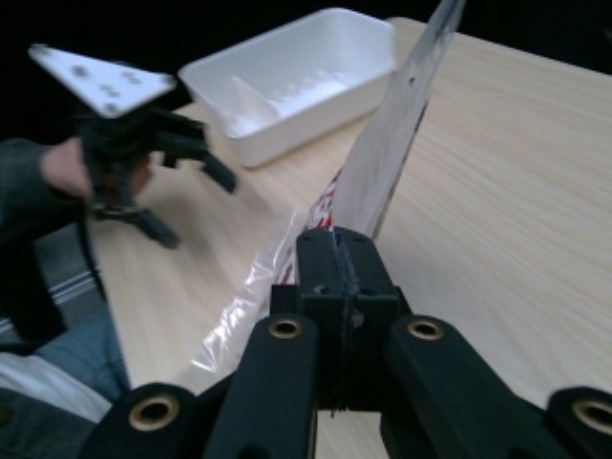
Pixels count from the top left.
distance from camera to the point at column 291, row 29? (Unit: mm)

About 574 millimeters.

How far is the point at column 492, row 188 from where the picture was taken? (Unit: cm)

About 38.0 centimeters.

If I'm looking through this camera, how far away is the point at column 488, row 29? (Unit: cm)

About 153.0 centimeters.

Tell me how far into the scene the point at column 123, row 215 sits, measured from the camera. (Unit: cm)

About 33.5 centimeters.

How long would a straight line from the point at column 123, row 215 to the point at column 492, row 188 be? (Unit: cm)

About 32.2 centimeters.

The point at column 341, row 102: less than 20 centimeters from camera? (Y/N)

N.

